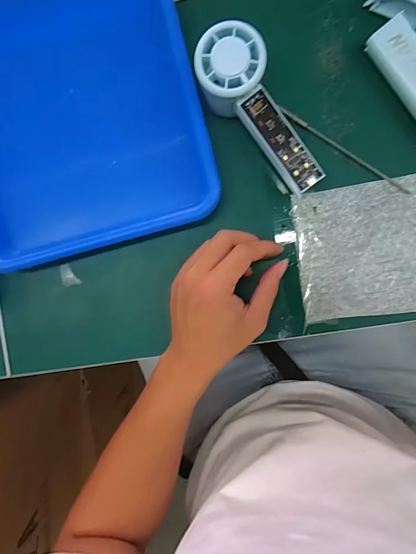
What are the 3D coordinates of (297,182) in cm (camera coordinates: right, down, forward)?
(7.8, -8.3, 30.2)

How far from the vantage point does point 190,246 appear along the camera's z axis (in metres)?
0.348

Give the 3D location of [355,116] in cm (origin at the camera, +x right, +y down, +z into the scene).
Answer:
(14.0, -15.3, 32.8)

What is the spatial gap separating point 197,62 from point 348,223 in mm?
193

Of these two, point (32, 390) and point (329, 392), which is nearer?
point (329, 392)

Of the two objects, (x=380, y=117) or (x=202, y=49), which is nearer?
(x=202, y=49)

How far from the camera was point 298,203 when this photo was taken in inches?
13.06

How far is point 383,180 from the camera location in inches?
12.55

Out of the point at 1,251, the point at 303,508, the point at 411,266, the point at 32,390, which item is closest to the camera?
the point at 303,508

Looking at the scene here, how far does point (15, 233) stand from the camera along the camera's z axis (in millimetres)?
368

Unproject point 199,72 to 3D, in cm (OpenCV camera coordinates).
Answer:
(-0.7, -16.9, 28.6)

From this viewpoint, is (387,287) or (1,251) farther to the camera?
(1,251)

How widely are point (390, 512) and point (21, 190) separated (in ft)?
1.480

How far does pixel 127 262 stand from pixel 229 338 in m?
0.138

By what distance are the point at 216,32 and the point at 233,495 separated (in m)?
0.386

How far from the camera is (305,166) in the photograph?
30.0cm

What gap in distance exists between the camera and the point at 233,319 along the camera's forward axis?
284 mm

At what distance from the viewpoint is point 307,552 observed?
23.1cm

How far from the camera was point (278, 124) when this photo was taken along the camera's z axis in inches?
11.75

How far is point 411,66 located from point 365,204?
0.385ft

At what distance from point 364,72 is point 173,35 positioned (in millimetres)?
181

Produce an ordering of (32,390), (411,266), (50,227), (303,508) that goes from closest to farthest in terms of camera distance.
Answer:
(303,508)
(411,266)
(50,227)
(32,390)

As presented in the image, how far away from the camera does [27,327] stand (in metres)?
0.378
